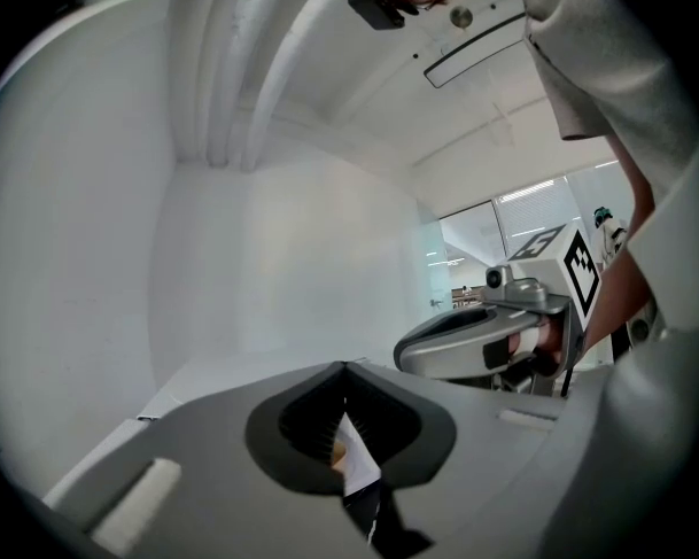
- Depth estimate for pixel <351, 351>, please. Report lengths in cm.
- Maybe 129.5 cm.
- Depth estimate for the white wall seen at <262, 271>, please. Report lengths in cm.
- Maybe 99.9 cm.
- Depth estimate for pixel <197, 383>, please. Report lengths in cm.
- Maybe 68.1 cm.
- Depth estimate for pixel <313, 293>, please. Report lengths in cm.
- Maybe 118.3 cm.
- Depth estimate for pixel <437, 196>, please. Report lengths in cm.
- Maybe 251.0 cm.
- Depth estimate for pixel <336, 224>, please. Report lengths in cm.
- Maybe 137.4 cm.
